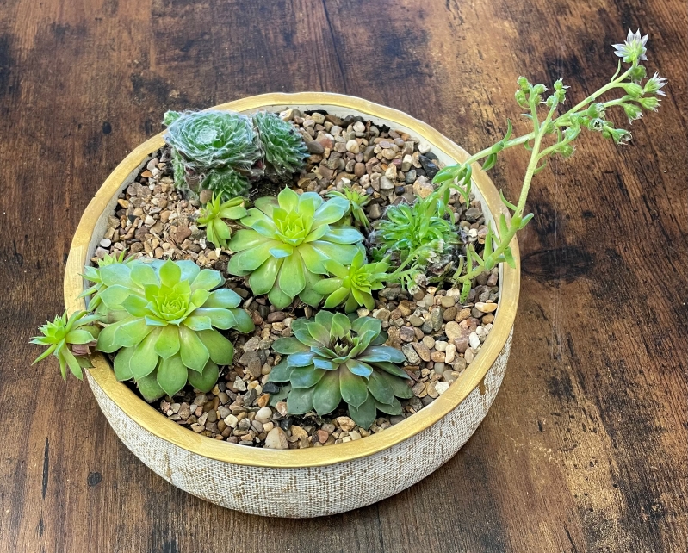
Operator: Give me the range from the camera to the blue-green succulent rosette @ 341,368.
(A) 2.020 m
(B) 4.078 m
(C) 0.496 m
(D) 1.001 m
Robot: (C)
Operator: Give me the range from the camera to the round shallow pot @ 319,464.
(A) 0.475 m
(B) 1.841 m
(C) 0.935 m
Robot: (A)
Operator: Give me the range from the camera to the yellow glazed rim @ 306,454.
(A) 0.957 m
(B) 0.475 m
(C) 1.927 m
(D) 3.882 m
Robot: (B)
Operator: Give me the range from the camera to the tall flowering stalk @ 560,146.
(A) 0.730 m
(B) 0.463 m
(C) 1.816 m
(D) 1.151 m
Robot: (B)
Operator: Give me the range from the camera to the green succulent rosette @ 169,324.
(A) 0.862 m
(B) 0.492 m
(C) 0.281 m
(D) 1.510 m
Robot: (B)
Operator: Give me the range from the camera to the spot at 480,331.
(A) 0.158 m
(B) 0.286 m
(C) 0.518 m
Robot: (C)
